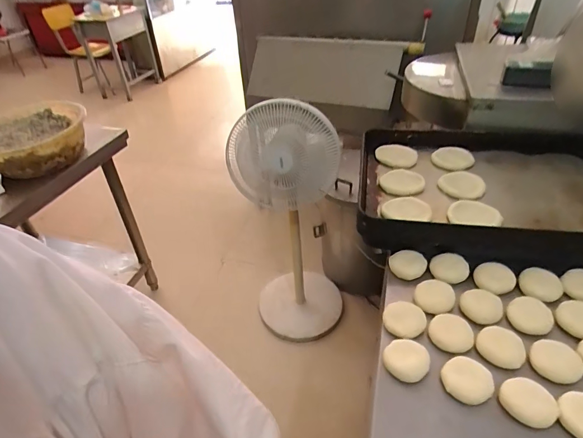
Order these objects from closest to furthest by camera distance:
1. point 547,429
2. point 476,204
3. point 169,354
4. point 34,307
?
point 34,307, point 169,354, point 547,429, point 476,204

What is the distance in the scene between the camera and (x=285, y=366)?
156.1 cm

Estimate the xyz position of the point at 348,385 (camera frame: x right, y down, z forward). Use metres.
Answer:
(0.224, 0.647, 1.499)

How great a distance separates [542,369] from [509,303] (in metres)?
0.12

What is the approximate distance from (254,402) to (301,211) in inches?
48.17

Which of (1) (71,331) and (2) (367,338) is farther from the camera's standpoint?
(2) (367,338)

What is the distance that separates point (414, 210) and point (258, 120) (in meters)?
0.63

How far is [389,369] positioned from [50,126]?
135.0cm

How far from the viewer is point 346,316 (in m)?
1.64

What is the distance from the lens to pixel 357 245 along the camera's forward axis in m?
1.59

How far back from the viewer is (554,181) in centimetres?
92.7

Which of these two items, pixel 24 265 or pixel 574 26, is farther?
pixel 574 26

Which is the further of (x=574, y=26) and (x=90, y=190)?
(x=90, y=190)

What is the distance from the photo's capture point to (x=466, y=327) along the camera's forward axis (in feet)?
2.06

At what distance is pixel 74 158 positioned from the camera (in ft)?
4.08

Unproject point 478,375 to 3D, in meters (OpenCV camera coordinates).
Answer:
(0.270, 0.225, 0.553)

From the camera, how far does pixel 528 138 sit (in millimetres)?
1002

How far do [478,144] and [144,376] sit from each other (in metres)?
1.03

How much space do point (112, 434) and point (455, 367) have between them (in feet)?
1.66

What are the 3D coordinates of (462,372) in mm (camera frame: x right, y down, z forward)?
(250, 223, 560)

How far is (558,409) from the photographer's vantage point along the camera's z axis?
52.6 centimetres

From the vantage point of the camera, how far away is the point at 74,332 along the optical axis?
0.653ft

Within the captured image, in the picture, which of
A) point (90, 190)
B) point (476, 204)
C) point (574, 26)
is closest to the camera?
point (476, 204)
